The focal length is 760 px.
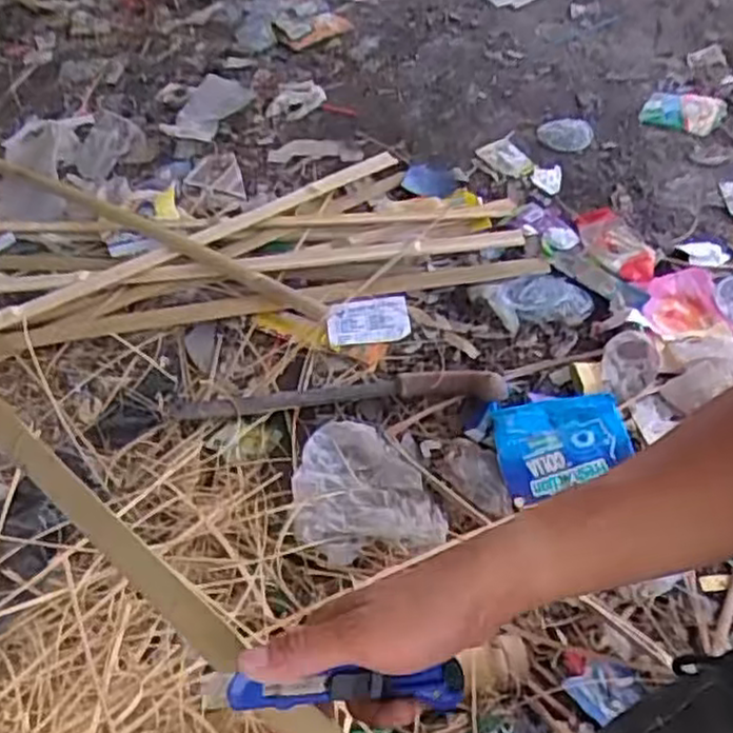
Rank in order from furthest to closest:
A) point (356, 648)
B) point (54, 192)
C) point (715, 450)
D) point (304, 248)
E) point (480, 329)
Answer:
point (54, 192) → point (304, 248) → point (480, 329) → point (715, 450) → point (356, 648)

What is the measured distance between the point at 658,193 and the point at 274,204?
0.577m

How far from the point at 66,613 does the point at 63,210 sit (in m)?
0.731

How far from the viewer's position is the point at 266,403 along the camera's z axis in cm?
91.0

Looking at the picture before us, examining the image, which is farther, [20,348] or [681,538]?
[20,348]

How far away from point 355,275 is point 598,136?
1.629ft

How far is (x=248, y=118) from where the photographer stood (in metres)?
1.313

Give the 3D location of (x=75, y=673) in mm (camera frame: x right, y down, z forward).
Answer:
(-232, 245, 605)

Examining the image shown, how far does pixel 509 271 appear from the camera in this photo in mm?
1046

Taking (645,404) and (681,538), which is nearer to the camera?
(681,538)

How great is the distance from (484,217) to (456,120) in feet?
0.810

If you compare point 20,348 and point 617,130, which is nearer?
point 20,348

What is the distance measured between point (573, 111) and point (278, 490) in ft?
2.757

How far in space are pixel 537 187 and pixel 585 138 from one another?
0.152 m

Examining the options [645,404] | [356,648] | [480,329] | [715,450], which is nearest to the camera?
[356,648]

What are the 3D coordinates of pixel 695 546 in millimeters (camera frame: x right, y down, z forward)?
(178, 97, 410)

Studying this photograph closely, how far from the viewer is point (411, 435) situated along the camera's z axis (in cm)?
88.6

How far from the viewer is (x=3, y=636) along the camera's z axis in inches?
25.54

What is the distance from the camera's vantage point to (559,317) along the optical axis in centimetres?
97.3

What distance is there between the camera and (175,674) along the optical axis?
2.005 ft

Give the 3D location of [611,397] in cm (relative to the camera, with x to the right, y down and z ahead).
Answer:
(27.8, 3.5, 86.0)

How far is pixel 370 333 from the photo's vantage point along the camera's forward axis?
0.974 m

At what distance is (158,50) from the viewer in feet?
4.817
